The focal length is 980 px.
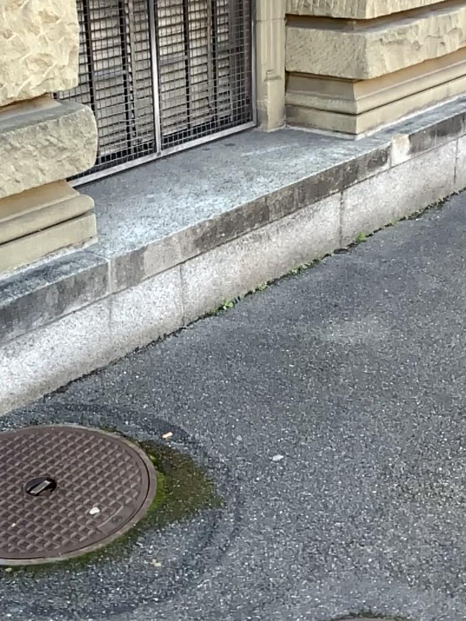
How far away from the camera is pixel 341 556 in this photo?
2.51m

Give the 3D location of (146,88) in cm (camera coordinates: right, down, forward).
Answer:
(-38, -98, 427)

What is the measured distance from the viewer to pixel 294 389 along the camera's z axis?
3273mm

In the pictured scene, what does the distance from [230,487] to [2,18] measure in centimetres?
153

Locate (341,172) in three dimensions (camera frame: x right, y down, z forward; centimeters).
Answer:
(48, -61, 430)

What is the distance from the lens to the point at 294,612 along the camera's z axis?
2321mm

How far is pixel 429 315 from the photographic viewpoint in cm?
379

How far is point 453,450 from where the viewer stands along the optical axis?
296 cm

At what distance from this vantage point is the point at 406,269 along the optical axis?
166 inches

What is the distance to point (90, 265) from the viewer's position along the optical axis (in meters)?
3.25

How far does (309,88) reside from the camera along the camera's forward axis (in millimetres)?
4595

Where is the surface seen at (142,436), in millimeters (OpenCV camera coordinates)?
(-276, 381, 2998)

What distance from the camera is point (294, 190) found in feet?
13.5
